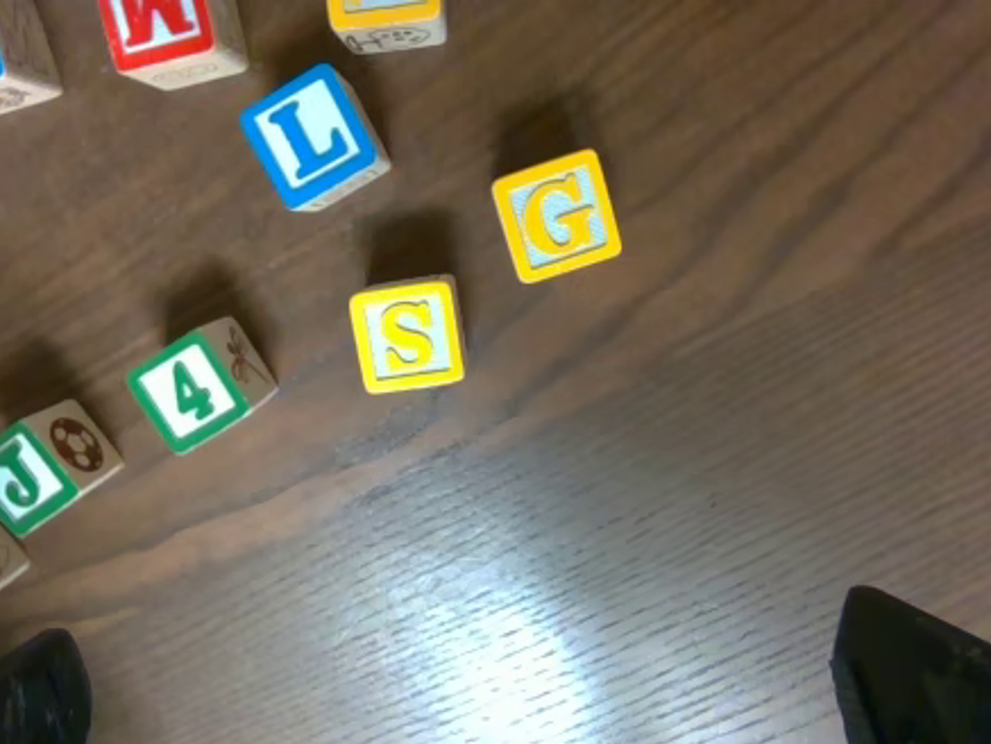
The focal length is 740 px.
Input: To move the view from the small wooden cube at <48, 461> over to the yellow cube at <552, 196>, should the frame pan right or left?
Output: Right
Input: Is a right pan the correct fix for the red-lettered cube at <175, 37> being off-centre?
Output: No
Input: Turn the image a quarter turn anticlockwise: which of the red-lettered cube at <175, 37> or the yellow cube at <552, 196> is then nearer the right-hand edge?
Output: The yellow cube
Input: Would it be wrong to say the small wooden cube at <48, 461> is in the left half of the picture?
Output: No
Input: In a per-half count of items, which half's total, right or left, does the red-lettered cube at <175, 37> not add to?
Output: Right
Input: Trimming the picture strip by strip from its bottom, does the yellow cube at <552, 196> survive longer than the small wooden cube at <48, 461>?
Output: Yes
